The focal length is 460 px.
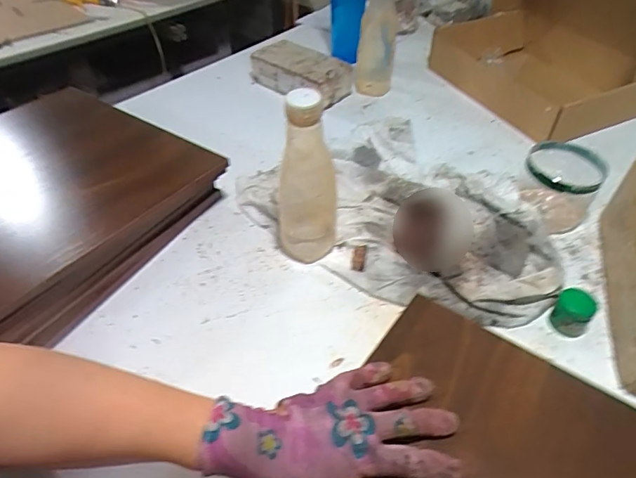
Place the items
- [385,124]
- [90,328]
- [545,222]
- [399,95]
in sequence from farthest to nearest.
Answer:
[399,95] > [385,124] > [545,222] > [90,328]

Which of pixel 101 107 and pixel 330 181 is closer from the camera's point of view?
pixel 330 181

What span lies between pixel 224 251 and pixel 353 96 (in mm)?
507

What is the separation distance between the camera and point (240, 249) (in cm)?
65.4

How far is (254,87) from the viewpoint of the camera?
1.085 m

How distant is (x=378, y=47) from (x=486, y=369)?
2.272ft

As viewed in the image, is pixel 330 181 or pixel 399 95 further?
pixel 399 95

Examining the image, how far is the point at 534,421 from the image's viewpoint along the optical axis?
38.9 centimetres

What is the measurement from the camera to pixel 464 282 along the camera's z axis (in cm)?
56.6

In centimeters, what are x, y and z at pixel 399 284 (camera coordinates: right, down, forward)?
(10.5, 5.8, 58.6)

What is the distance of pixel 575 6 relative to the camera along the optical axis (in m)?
0.932

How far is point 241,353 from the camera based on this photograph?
1.722 ft

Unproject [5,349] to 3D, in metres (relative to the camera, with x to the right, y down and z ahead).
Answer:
(-0.221, 0.078, 0.322)

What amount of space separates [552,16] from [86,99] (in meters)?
0.956

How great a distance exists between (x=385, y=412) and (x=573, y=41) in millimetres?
937

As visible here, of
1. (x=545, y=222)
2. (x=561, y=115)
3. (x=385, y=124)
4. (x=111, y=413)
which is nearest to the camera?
(x=111, y=413)

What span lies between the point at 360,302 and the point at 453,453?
0.240 m

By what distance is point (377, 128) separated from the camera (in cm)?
87.8

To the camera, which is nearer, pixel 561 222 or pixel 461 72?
pixel 561 222

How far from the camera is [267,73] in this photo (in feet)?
3.499

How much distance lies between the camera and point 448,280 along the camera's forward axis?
57.6cm

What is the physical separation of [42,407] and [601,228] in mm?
711

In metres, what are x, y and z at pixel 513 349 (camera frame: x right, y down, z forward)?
(0.191, 0.107, 0.445)
